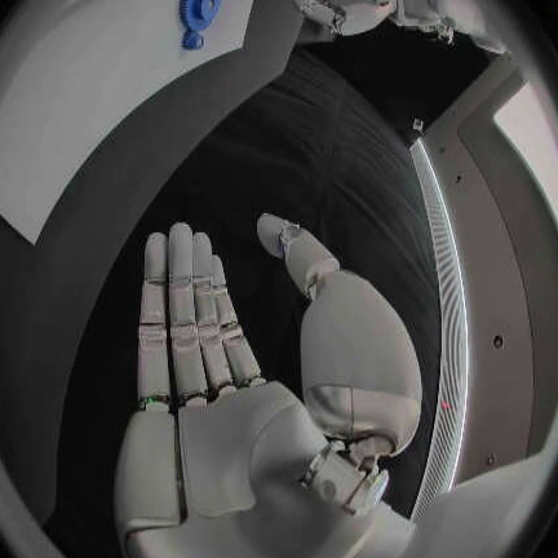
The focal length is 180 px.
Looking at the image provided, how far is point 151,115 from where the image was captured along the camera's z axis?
0.136m

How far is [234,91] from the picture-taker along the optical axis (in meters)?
0.294

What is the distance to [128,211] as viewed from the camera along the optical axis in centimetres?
17.6

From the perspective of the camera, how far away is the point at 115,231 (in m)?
0.165

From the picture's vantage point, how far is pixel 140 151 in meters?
0.149
